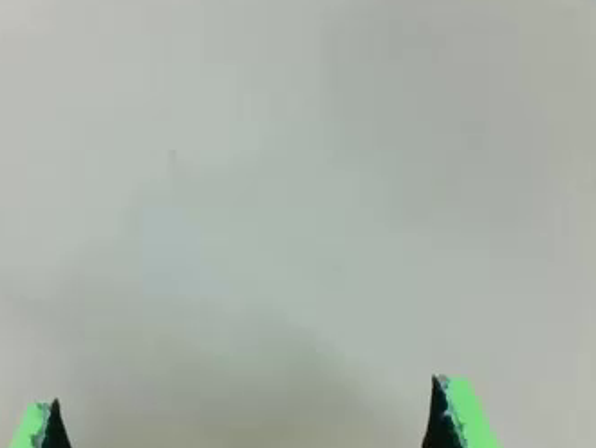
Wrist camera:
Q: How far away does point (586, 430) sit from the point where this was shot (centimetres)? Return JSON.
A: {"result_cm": 27.7}
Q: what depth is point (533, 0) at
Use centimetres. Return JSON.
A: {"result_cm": 30.5}
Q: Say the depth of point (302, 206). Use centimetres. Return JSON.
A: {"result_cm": 25.9}
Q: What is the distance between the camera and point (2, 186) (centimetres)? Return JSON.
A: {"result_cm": 23.2}
